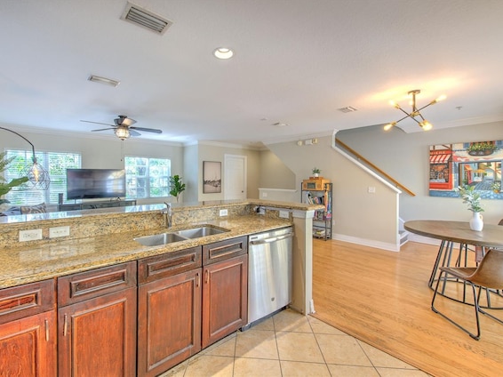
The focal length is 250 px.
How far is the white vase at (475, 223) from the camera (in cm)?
284.0
